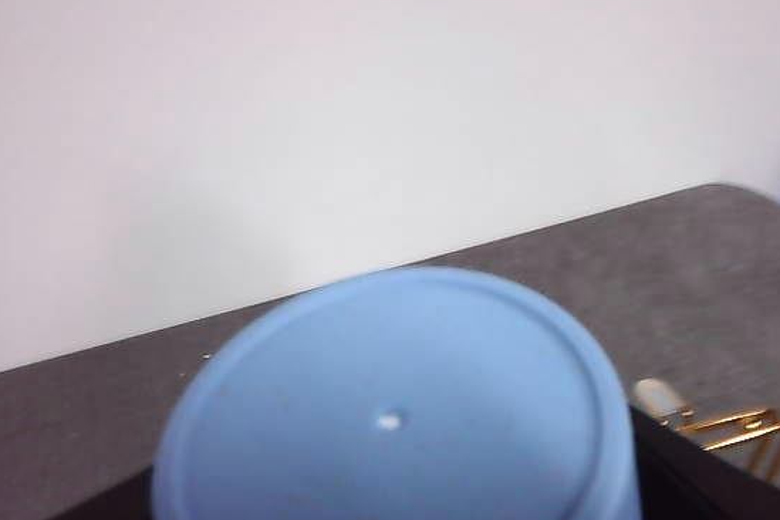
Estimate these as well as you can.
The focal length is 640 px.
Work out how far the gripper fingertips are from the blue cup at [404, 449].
6 centimeters
